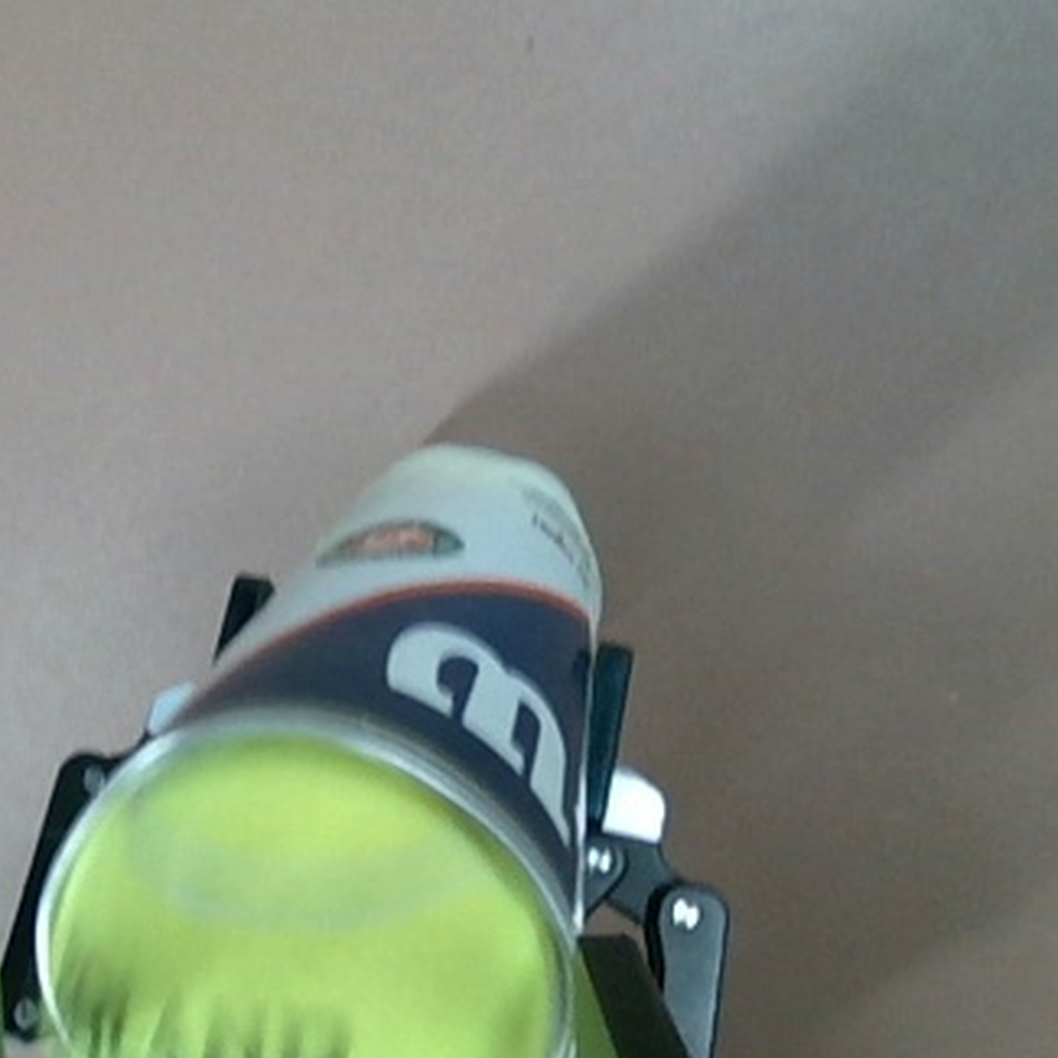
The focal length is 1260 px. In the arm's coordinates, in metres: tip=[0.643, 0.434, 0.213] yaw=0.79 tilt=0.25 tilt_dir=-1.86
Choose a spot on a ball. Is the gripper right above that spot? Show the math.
Ball: pixel (314, 1043)
Spot straight below the gripper: (286, 981)
Gap right in the picture ≈ 0.012 m
Gap up in the picture ≈ 0.015 m, after correcting for the viewing angle (in raw pixels, the point is below the landing spot)
Picture right, in the arm's axes = (cos(yaw), sin(yaw)) = (cos(0.79), sin(0.79)) = (0.704, 0.710)
Picture up, in the arm's axes = (-sin(yaw), cos(yaw)) = (-0.710, 0.704)
Move = gap right × picture right + gap up × picture up = 0.012 × (0.704, 0.710) + 0.015 × (-0.710, 0.704) = (-0.002, 0.019) m
New position = tip + move = (0.643, 0.434) + (-0.002, 0.019) = (0.641, 0.453) m
Length of the move = √((-0.002)² + 0.019²) = 0.019 m
Lined up (within 0.02 m)? 0.019 < 0.02, so yes
